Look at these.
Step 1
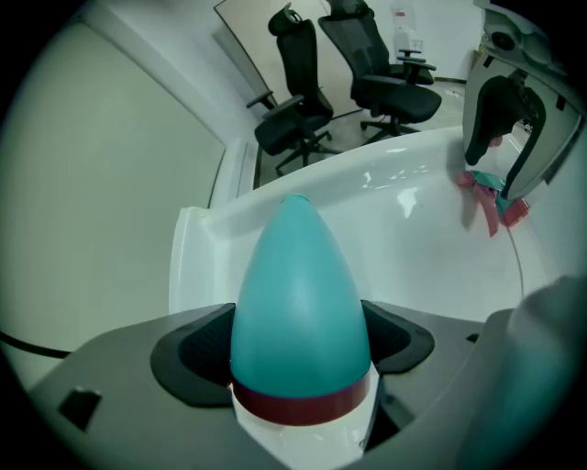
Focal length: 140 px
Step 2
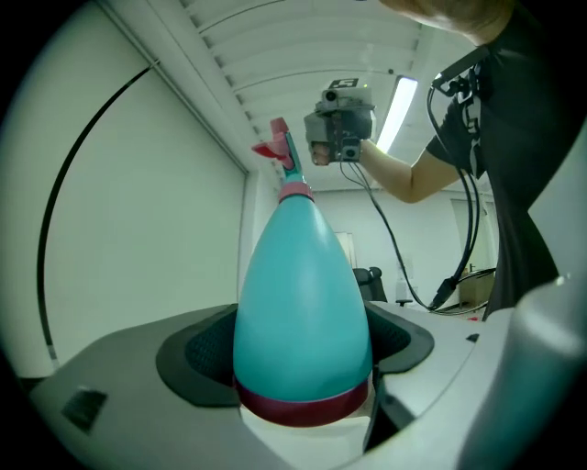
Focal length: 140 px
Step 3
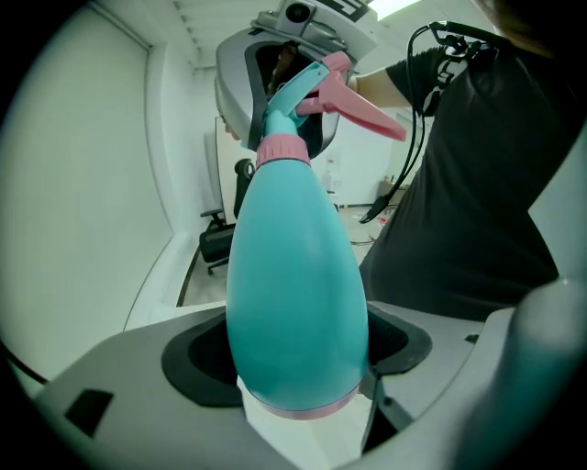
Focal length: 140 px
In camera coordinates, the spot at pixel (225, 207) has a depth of 75 inches.
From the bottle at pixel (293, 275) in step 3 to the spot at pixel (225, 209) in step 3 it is 86 inches.
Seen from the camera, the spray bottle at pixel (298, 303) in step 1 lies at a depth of 3 inches.
